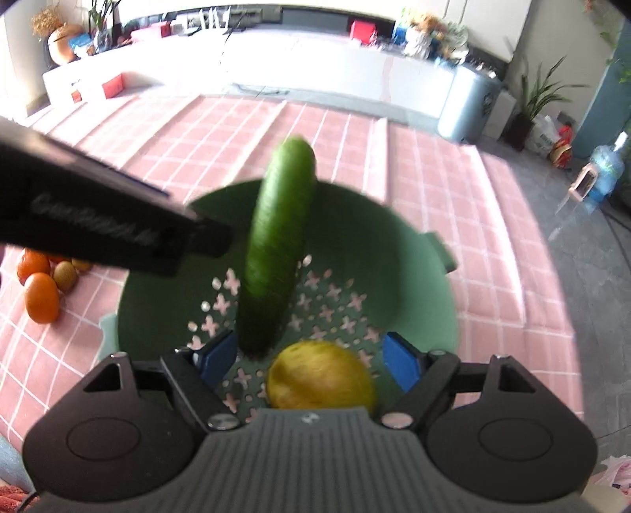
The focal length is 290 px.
Query: Checking: how far is the point at (117, 72) from the point at (313, 437)? Report lengths in millimetres. Roughly is fine. Don't use digits.
Result: two thousand two hundred sixty-three millimetres
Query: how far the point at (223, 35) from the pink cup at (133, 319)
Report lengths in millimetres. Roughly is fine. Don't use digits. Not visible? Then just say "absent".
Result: absent
Query: How far from the camera would you say the yellow fruit at (320, 381) is? Report lengths in millimetres. Roughly is fine. Don't use digits. Not visible? Then just say "absent".
Result: one hundred fifty-two millimetres
